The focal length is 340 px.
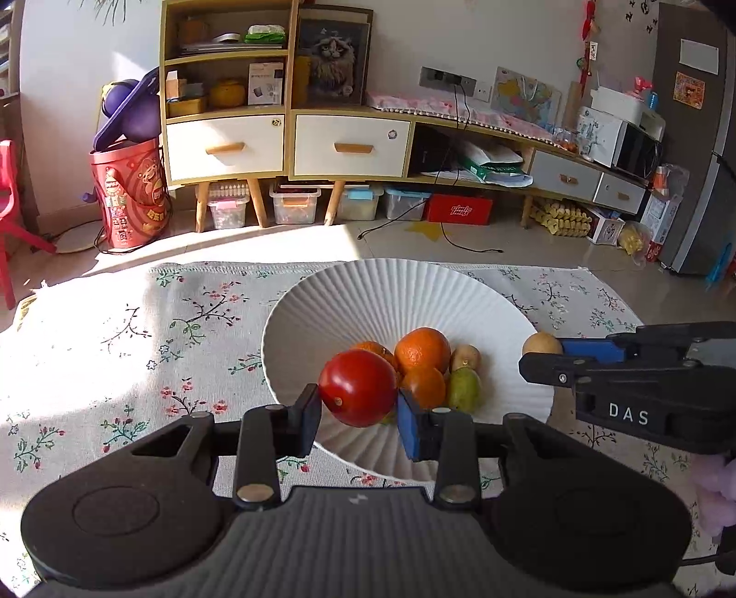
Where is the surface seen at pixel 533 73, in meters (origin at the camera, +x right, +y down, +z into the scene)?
(0.796, -1.097, 1.114)

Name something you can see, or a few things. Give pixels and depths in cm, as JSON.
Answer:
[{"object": "red tomato", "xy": [358, 388], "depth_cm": 13.7}, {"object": "wooden cabinet", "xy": [285, 142], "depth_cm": 91.2}, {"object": "floral tablecloth", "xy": [137, 349], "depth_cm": 24.2}, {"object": "small brown fruit", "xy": [465, 358], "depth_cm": 23.5}, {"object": "red bucket", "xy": [131, 197], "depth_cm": 86.3}, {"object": "white ribbed bowl", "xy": [349, 299], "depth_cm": 28.4}]

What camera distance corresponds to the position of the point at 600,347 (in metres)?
0.16

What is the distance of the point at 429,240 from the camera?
1.16 meters

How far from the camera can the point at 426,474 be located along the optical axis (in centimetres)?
16.1

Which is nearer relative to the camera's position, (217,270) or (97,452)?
(97,452)

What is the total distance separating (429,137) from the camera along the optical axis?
1048 mm

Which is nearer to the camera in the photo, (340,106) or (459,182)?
(340,106)

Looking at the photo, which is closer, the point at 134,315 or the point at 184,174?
the point at 134,315

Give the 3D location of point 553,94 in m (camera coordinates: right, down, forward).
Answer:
(0.935, -1.059, 1.189)

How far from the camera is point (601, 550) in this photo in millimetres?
36

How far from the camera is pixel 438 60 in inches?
41.02

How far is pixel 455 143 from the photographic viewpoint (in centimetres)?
113.7

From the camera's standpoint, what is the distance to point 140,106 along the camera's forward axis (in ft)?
2.40

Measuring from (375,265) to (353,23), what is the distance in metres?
1.13

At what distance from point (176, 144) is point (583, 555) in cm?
110.8

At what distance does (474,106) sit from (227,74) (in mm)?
909

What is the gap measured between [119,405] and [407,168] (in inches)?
42.05
